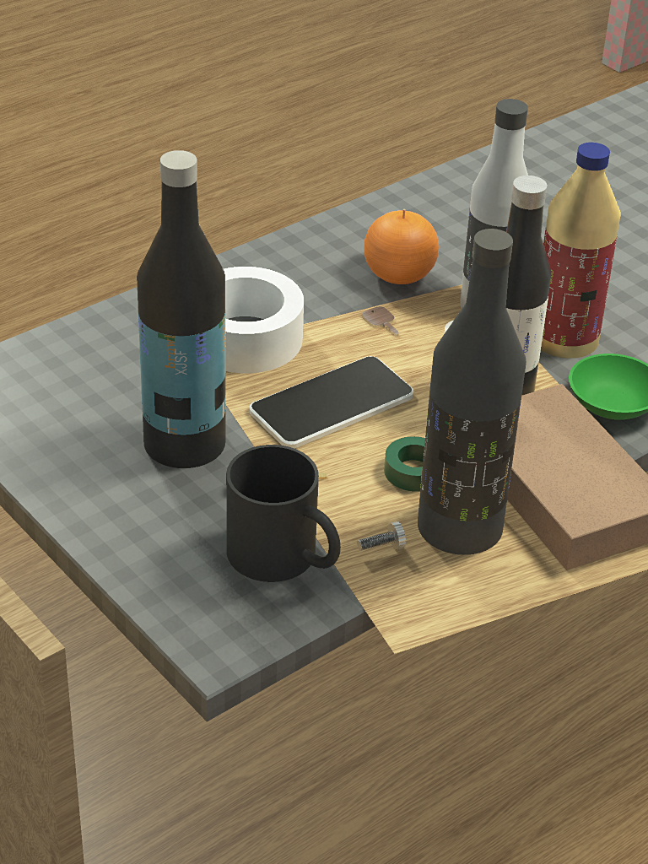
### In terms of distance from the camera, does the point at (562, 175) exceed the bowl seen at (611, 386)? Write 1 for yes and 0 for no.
1

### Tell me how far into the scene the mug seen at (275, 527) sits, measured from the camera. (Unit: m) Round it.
1.4 metres

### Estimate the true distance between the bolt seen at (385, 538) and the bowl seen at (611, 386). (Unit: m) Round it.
0.3 metres

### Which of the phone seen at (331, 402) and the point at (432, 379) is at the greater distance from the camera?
the phone seen at (331, 402)

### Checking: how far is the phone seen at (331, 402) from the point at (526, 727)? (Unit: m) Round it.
0.8 metres

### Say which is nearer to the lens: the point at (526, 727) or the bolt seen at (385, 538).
the bolt seen at (385, 538)

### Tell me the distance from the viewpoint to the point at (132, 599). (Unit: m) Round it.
1.4 metres

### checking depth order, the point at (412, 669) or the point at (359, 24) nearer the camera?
the point at (412, 669)

